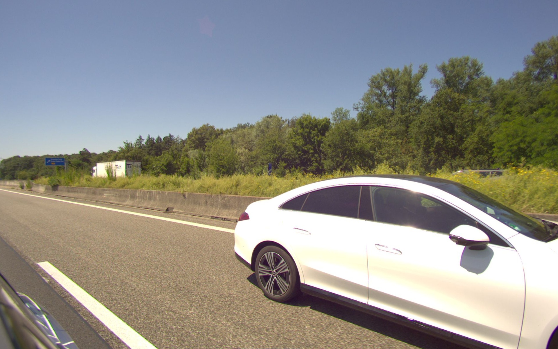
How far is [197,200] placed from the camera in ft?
36.5

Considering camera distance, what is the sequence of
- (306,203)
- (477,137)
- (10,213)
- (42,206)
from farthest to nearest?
(477,137) → (42,206) → (10,213) → (306,203)

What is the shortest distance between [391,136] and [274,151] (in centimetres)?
1500

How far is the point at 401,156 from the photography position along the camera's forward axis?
33.6 metres

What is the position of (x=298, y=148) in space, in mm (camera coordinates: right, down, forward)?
(3281, -3405, 40274)

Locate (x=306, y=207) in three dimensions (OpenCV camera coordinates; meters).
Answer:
(0.49, 0.50, 4.40)

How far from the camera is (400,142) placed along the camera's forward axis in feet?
116

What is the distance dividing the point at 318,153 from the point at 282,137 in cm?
563

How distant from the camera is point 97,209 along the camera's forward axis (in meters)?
13.3

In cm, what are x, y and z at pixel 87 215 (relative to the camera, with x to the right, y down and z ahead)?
(-716, 157, 1108)

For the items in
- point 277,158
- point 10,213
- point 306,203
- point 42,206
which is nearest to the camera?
point 306,203

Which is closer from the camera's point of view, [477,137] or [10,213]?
[10,213]

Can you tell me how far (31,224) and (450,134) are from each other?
191ft

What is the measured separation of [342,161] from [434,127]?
1270 inches

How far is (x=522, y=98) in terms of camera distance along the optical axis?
58.3m

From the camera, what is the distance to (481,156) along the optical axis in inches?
1854

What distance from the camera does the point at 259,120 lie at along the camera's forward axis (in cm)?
5035

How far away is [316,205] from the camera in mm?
4295

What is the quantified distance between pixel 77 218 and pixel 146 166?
3974 cm

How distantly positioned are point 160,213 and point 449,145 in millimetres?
56482

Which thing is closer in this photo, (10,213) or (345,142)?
(10,213)

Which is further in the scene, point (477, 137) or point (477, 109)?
point (477, 109)

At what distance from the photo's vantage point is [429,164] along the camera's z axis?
58.0 meters
